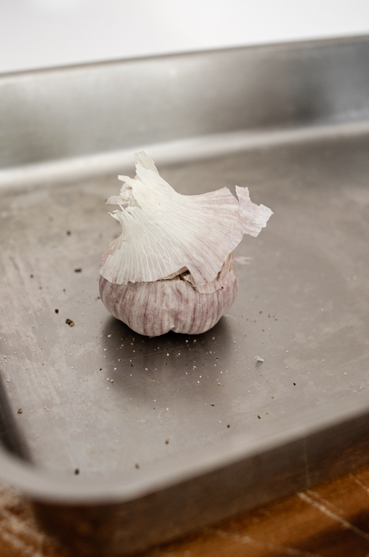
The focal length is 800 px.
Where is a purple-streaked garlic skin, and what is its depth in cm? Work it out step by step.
Pixel: (168, 305)
Edge pixels: (105, 305), (231, 303)
Span in the image = √((231 - 105)² + (305 - 303)²) = 126 px
Physical span ≈ 4.6 cm
Depth = focal length · physical span / span in the image = 800 · 4.6 / 126 = 29.2 cm
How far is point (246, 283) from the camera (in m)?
0.34
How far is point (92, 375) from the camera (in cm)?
29.8
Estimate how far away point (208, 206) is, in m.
0.29
